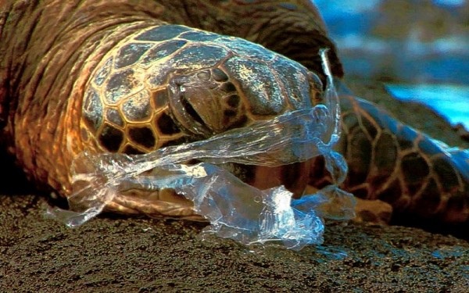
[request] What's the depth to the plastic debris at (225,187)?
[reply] Close to 700 millimeters.
